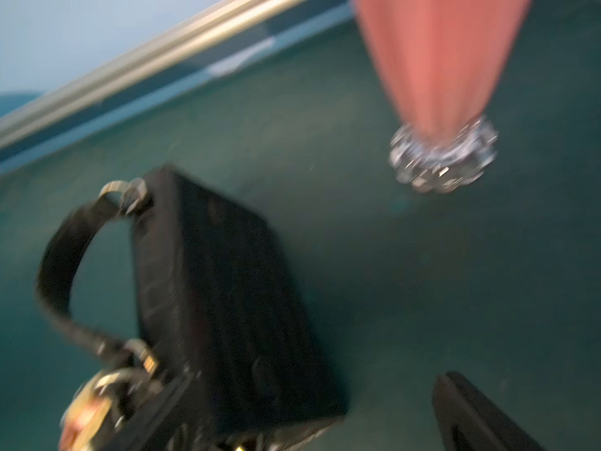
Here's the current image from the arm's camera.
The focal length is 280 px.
the black textured bag at [223, 321] L/R - left
the black textured bag at [223, 321] z distance from camera - 0.171 metres
